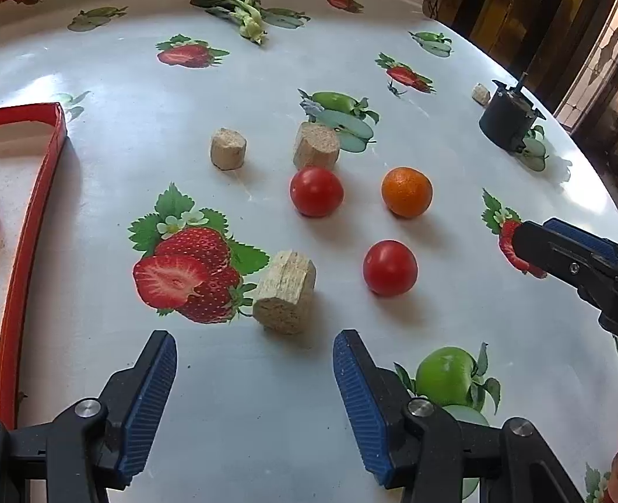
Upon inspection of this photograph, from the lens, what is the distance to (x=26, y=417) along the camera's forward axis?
0.385ft

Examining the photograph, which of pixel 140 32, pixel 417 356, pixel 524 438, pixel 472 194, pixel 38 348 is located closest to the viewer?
pixel 524 438

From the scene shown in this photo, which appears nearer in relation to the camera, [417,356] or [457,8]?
[417,356]

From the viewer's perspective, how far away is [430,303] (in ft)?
0.72

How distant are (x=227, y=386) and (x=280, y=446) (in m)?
0.04

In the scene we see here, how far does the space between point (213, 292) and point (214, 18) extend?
0.39m

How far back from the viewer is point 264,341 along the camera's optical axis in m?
0.18

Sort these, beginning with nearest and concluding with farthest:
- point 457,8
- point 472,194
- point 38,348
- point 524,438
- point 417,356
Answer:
point 524,438 < point 38,348 < point 417,356 < point 472,194 < point 457,8

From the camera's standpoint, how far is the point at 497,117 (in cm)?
35.5

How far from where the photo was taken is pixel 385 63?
0.41 meters

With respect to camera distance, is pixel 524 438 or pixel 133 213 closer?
pixel 524 438

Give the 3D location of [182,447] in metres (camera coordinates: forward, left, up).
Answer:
(0.137, 0.054, -0.089)

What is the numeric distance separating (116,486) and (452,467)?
0.235 feet

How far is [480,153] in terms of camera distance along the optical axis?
1.132 ft

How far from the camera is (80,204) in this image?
0.19m

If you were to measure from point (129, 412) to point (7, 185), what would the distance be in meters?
0.21

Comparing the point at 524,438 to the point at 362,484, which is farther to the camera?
the point at 362,484

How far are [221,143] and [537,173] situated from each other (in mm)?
365

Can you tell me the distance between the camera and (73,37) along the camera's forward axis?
0.31 meters

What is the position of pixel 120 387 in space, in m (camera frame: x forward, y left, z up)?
(0.080, 0.048, -0.036)

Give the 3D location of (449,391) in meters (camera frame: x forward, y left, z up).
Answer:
(0.188, -0.084, -0.080)

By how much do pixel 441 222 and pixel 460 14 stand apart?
4.715ft

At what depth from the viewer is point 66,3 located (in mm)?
350
